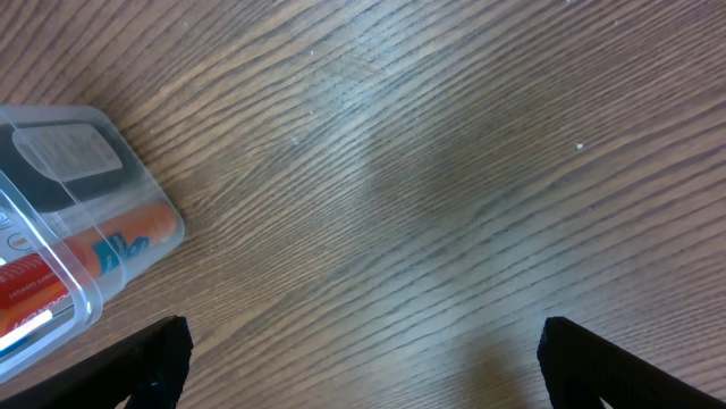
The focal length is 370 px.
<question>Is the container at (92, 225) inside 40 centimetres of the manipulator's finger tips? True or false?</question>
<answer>True.</answer>
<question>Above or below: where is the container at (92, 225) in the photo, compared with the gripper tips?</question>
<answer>Above.</answer>
